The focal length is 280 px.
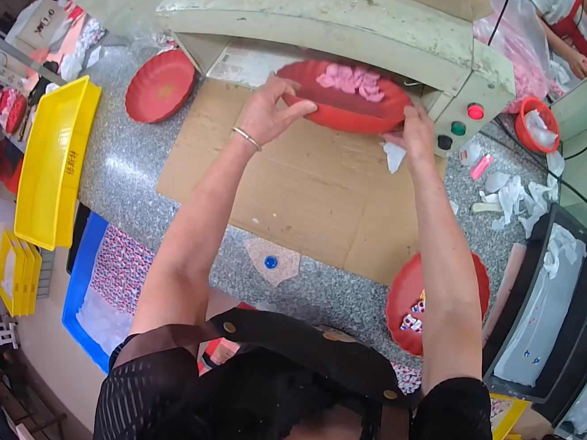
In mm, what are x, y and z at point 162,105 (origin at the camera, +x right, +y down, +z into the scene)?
(-378, -328, 674)

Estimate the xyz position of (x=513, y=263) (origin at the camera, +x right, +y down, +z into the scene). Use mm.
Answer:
(536, 111, 504)

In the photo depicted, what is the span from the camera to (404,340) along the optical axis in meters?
0.497

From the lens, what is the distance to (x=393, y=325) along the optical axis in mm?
510

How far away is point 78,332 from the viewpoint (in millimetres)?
887

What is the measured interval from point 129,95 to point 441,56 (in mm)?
804

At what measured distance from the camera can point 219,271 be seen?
2.028ft

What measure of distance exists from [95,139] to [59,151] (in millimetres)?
337

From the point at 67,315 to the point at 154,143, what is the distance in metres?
0.914

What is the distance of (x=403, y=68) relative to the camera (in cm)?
34.6

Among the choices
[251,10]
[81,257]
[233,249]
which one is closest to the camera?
[251,10]

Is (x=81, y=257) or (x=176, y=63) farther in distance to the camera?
(x=81, y=257)

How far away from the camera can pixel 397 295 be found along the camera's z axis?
522 mm

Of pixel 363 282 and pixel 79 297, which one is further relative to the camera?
pixel 79 297

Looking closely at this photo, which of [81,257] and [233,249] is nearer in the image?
[233,249]

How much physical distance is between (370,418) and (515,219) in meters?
0.607

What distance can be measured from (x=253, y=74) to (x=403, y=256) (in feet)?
1.846

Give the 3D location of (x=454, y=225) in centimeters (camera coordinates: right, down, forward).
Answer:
(21.3, 0.9, 31.8)

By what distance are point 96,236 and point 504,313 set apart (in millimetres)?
1356

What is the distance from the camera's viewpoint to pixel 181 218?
0.328 meters

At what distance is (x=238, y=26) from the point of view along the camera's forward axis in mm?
387

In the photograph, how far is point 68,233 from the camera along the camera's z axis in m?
0.700

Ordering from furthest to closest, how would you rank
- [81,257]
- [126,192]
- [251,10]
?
1. [81,257]
2. [126,192]
3. [251,10]
